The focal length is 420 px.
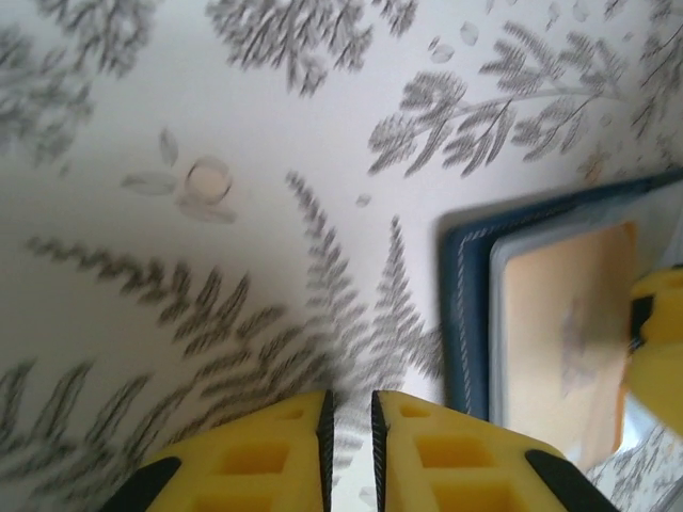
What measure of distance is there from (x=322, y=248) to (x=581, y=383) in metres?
0.10

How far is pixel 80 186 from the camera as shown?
63 millimetres

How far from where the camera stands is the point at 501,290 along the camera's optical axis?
0.358 ft

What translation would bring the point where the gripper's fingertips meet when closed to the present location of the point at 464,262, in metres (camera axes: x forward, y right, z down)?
(0.014, 0.029, -0.033)

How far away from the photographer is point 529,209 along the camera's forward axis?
0.12 metres

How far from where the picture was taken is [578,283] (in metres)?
0.12

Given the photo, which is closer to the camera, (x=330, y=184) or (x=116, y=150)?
(x=116, y=150)

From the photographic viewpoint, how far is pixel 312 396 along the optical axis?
0.09m

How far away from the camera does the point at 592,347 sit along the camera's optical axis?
0.430 feet

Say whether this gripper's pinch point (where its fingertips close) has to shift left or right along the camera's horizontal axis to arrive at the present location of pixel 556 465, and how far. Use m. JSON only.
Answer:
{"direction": "right", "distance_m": 0.028}

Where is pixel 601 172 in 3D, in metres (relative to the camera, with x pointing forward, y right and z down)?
(0.143, 0.089, -0.029)

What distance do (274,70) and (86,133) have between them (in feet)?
0.11

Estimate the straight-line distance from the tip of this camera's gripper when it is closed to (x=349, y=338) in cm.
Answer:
1.6

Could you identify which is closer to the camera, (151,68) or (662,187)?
(151,68)

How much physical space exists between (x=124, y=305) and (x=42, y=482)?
32 mm

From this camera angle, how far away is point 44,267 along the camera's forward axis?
0.06 m

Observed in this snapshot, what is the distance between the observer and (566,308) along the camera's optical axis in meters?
0.12

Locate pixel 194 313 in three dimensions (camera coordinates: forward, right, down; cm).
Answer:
(7.7, -2.8, 1.0)

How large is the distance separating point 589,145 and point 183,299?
0.13 metres

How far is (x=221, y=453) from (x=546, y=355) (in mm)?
97

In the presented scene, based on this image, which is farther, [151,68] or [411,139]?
[411,139]

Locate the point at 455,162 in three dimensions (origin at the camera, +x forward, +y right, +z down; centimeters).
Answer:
(10.5, 2.8, -2.4)

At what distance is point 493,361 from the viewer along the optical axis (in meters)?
0.12

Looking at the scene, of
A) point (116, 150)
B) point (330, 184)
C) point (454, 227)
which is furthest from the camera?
point (454, 227)

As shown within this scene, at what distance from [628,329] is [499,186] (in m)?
0.07

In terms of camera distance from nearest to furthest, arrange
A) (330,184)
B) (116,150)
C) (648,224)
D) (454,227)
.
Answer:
1. (116,150)
2. (330,184)
3. (454,227)
4. (648,224)

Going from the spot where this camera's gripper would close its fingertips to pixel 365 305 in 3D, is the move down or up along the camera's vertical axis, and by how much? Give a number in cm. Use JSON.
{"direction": "up", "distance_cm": 2.3}
